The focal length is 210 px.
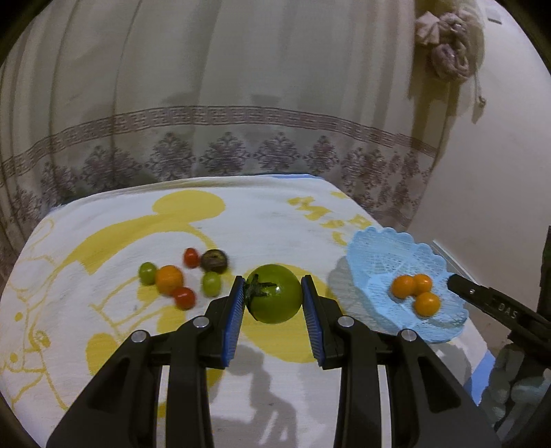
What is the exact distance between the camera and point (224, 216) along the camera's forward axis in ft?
1.290

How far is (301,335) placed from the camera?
22.5 cm

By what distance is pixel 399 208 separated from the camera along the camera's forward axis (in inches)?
38.92

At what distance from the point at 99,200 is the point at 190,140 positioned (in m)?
0.277

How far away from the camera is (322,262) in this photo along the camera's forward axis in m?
0.324

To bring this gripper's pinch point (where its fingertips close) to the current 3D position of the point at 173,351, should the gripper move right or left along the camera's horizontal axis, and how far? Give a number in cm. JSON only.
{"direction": "left", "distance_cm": 3.5}

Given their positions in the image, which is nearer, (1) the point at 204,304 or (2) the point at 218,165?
(1) the point at 204,304

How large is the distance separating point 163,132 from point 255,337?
492mm

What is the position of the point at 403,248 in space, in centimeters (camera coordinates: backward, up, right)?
(-32.0, -3.7, 22.8)

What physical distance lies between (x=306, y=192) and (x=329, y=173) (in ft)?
0.848

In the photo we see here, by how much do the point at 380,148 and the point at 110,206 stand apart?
78.8 centimetres

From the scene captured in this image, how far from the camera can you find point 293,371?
188mm

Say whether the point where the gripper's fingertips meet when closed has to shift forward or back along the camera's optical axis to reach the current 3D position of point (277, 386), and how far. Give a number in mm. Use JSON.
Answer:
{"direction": "forward", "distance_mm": 41}

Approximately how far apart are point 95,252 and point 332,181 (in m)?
0.695

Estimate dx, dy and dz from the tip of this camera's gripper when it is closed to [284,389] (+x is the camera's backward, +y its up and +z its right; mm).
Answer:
(-39, -130, 11)

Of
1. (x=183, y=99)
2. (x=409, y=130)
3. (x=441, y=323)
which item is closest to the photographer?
(x=441, y=323)

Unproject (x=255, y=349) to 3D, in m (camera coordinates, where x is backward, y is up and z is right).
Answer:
(-0.205, -0.134, -0.020)

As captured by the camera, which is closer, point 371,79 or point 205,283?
point 205,283

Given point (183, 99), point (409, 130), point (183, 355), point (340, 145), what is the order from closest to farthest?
point (183, 355), point (183, 99), point (340, 145), point (409, 130)

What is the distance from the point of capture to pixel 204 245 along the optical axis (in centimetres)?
32.4

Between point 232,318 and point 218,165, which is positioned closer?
point 232,318

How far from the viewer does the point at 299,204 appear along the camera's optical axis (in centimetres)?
44.0

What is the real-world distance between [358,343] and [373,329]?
0.210 metres

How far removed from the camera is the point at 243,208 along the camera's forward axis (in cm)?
42.2

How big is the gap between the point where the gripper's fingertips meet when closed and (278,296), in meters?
0.025

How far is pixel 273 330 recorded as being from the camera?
0.228 meters

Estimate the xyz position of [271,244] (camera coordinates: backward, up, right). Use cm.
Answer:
(-34.6, -2.7, -0.3)
